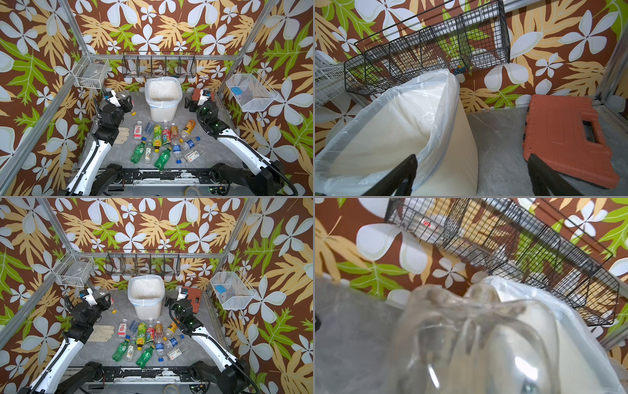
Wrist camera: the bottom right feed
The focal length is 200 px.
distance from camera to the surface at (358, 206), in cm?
43.1 cm
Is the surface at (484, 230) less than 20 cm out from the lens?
no
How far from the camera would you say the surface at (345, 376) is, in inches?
15.7 in
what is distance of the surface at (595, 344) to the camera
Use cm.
39.7 cm
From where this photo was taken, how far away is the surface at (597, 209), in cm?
50.1 cm
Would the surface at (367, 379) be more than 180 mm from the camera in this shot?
yes
